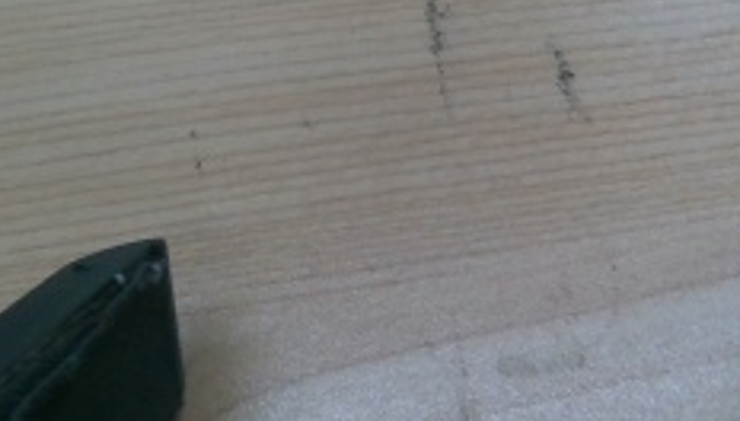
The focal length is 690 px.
Query: What's the camera depth reading for the point at <610, 336>? Use a full sentence.
Result: Relative to the camera, the point at <610, 336> sits at a depth of 9.6 cm.
Query: How much distance separates the camera from the point at <94, 314>? Use a full sentence.
Result: Looking through the camera, the point at <94, 314> is about 7.2 cm away.
Query: Camera distance of the point at <224, 282>? Use a full sentence.
Result: The distance from the camera to the point at <224, 282> is 10.7 cm.
Query: Is the camera more than 26 cm away from the point at <464, 192>? Reply YES or NO.
Result: NO.
Query: Where along the depth axis is the point at <464, 71>, counting from the camera? Use a full sentence.
Result: The distance between the camera and the point at <464, 71> comes out to 12.1 cm.
Query: Estimate the distance from the camera to the point at <732, 141>. Tell me briefly.
Result: The point at <732, 141> is at a depth of 10.9 cm.
Query: Work out how far the point at <658, 288> is from the camera's viewpoint. Use a full sentence.
Result: The picture puts the point at <658, 288> at a depth of 9.9 cm.
